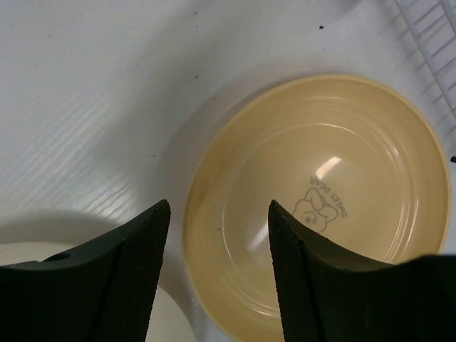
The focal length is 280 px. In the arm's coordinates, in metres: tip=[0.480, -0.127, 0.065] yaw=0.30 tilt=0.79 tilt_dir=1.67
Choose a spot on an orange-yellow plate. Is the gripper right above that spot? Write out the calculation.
Orange-yellow plate: pixel (335, 146)
Going straight down, the gripper lands at: (207, 192)
Error right in the picture ≈ 0.091 m
Error up in the picture ≈ 0.031 m
Picture right, in the arm's axes = (cos(yaw), sin(yaw)) = (cos(0.30), sin(0.30)) = (0.955, 0.296)
Picture up, in the arm's axes = (-sin(yaw), cos(yaw)) = (-0.296, 0.955)
Move = error right · picture right + error up · picture up = 0.091 · (0.955, 0.296) + 0.031 · (-0.296, 0.955) = (0.078, 0.057) m
New position = tip + move = (0.480, -0.127) + (0.078, 0.057) = (0.558, -0.070) m
Length of the move = √(0.078² + 0.057²) = 0.097 m
Lined up (within 0.02 m)? 0.097 ≥ 0.02, so no
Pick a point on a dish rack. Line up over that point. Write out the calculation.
Dish rack: pixel (429, 21)
Going straight down, the gripper lands at: (207, 192)
Error right in the picture ≈ 0.165 m
Error up in the picture ≈ 0.124 m
Picture right, in the arm's axes = (cos(yaw), sin(yaw)) = (cos(0.30), sin(0.30)) = (0.955, 0.296)
Picture up, in the arm's axes = (-sin(yaw), cos(yaw)) = (-0.296, 0.955)
Move = error right · picture right + error up · picture up = 0.165 · (0.955, 0.296) + 0.124 · (-0.296, 0.955) = (0.121, 0.167) m
New position = tip + move = (0.480, -0.127) + (0.121, 0.167) = (0.601, 0.040) m
Length of the move = √(0.121² + 0.167²) = 0.206 m
Already lined up (within 0.02 m)? 0.206 ≥ 0.02, so no
